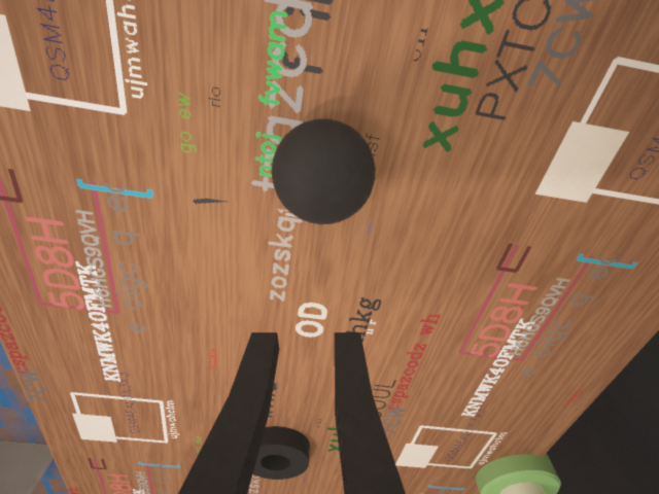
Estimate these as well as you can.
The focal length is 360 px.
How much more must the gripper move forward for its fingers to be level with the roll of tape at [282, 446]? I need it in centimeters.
approx. 10.6 cm
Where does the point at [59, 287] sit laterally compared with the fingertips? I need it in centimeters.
20.0 cm to the left
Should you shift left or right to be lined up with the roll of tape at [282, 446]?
left
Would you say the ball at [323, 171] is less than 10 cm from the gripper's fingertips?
yes
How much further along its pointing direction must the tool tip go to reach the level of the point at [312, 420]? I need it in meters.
approx. 0.126 m
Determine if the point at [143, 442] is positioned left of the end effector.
yes
